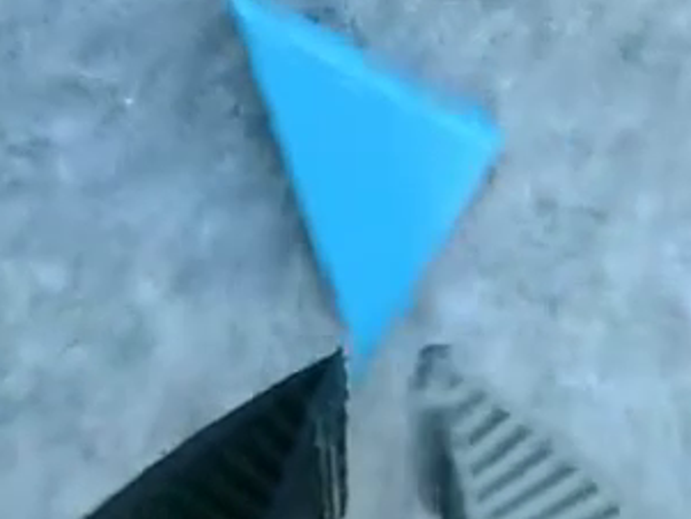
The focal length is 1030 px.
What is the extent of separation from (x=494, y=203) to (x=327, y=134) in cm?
2.3

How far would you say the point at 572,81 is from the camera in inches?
4.75

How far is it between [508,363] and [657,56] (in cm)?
4.4

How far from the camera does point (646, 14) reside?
0.12 metres

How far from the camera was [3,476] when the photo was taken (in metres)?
0.15

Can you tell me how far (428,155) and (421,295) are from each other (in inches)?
0.86

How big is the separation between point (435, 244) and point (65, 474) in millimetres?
63

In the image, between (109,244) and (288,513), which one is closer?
(288,513)

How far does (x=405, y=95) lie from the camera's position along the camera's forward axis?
11.8 cm

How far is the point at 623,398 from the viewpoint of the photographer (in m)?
0.14

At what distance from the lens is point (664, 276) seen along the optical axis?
129 mm

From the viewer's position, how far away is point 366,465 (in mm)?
143

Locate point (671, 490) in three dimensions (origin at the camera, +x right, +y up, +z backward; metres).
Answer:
(0.045, -0.032, -0.141)

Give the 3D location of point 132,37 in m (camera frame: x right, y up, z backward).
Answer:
(-0.025, 0.026, -0.123)

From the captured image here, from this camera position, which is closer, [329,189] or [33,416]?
[329,189]

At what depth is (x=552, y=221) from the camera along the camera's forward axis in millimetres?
127

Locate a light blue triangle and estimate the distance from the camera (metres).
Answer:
(366, 161), 0.120 metres
